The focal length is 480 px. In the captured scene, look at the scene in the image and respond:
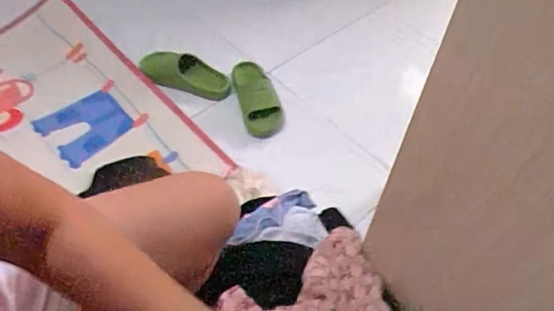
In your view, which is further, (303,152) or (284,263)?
(303,152)

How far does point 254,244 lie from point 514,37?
1.655ft

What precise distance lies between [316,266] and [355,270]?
0.059m

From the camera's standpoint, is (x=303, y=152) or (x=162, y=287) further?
(x=303, y=152)

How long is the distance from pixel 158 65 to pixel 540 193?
1006 mm

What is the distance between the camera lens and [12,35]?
1303 mm

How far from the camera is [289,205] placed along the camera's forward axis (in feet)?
3.011

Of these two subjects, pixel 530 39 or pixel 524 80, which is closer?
pixel 530 39

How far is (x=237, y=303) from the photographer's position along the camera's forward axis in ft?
2.231

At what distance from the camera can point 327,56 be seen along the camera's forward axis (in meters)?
1.361

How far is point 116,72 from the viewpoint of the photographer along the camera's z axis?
1266 mm

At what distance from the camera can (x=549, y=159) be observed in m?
0.505

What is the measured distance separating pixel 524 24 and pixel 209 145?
2.728 ft

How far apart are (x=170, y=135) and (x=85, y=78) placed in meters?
0.301

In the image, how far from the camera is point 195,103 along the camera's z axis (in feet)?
4.154

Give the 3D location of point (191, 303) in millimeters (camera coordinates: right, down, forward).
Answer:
(-80, 138, 453)

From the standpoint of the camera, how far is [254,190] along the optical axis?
946mm

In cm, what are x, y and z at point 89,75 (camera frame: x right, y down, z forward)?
(-48.9, -20.9, 126.1)

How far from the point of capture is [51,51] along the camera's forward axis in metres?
1.292

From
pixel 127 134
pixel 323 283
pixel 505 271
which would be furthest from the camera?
pixel 127 134

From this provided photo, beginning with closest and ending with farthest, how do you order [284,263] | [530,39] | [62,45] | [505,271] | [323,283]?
[530,39], [505,271], [323,283], [284,263], [62,45]

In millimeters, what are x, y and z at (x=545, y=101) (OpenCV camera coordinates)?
(253, -51, 456)

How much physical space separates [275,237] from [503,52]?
18.67 inches
